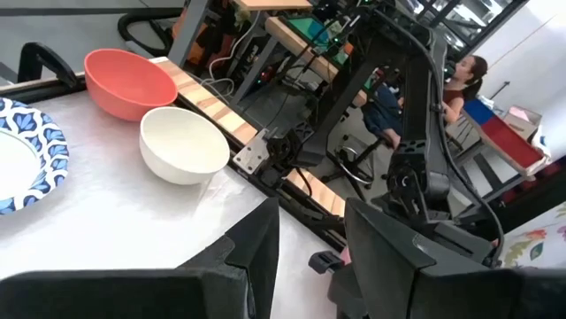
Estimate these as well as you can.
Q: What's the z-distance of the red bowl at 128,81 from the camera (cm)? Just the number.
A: 53.4
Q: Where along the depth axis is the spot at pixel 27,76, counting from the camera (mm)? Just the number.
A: 484
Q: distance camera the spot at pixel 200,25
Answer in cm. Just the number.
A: 192.5
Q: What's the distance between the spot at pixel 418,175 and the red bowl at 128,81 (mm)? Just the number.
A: 523
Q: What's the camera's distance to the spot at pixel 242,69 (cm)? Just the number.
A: 251.6
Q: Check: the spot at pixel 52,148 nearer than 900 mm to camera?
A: yes
